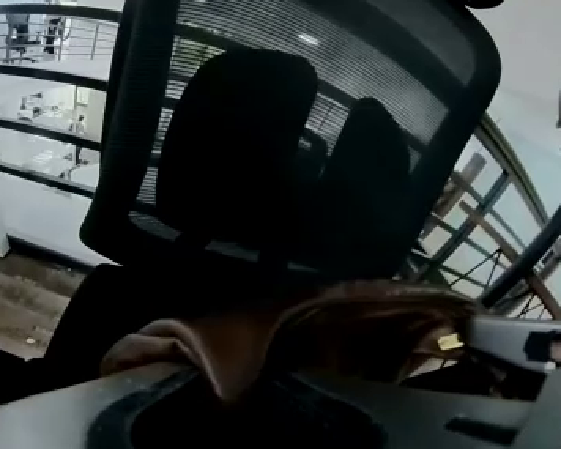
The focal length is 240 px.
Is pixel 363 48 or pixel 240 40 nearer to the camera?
pixel 240 40

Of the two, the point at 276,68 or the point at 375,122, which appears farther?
the point at 375,122

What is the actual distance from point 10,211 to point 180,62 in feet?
2.890

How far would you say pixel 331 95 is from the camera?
0.249m

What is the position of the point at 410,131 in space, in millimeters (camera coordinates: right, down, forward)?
(175, -121, 299)

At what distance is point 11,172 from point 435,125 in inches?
42.98

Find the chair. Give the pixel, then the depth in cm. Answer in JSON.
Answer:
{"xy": [301, 68], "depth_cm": 22.7}

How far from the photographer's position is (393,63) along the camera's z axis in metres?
0.258

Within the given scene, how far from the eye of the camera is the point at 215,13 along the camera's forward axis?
177 millimetres

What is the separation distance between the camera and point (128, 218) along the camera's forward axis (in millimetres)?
230

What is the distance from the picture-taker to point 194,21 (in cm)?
17.4

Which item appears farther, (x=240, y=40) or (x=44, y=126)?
(x=44, y=126)

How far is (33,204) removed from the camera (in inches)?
20.36

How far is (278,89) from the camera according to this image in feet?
0.746

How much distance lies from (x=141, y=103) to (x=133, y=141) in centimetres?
3.7

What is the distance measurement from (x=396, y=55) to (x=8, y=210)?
1095 millimetres

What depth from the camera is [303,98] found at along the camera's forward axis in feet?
0.788

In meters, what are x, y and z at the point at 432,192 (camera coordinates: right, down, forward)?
(0.230, -0.047, 0.344)

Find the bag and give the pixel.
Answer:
(349, 317)
